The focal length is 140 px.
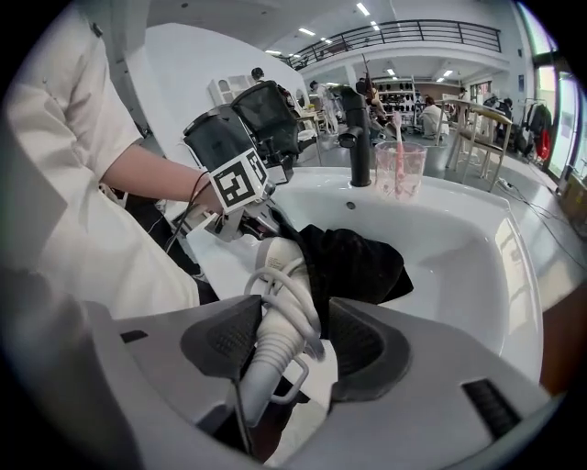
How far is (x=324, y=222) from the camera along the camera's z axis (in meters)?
0.36

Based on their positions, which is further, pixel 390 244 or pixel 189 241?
pixel 189 241

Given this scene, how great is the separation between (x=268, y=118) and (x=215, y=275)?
1233 mm

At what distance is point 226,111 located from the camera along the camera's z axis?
0.97 meters

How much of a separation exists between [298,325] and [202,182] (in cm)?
24.9

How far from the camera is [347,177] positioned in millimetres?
323

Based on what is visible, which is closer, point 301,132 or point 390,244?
point 390,244

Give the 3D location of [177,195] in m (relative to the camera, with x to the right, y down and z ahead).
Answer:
(-0.209, -0.061, 0.197)

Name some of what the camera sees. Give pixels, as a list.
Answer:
- hair dryer (272, 317)

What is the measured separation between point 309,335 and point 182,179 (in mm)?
280

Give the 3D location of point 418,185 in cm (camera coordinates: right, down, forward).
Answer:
(21.3, -7.5, 18.8)

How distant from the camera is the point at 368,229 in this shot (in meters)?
0.28

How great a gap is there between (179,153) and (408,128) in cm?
427.2

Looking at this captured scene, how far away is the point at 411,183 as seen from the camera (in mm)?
186

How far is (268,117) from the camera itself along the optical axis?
933mm

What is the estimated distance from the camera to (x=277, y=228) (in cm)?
23.8

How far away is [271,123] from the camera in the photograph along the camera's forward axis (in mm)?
984
